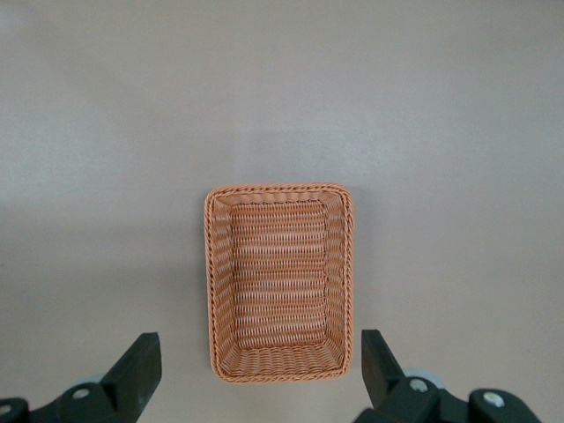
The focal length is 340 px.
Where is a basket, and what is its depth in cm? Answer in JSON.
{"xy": [278, 240], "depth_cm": 62.2}
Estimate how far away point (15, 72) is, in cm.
59.3
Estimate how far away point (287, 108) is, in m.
0.606
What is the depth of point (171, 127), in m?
0.606
